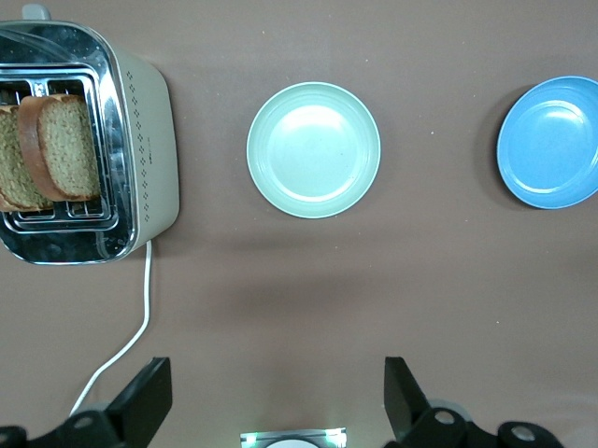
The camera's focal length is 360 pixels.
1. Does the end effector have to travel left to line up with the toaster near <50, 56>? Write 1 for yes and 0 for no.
1
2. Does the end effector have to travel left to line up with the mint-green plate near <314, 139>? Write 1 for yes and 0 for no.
0
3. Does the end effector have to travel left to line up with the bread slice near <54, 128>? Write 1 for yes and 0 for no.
1
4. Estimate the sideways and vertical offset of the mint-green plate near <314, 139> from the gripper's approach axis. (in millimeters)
Right 29 mm, up 162 mm
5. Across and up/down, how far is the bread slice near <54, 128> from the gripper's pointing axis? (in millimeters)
Left 228 mm, up 142 mm
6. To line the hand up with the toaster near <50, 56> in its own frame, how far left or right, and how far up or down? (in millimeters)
Left 236 mm, up 213 mm
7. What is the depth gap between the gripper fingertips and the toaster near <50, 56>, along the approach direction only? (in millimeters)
About 206 mm
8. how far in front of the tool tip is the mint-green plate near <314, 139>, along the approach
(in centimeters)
About 40.4 cm
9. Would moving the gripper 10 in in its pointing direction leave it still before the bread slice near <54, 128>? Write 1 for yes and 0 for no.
0
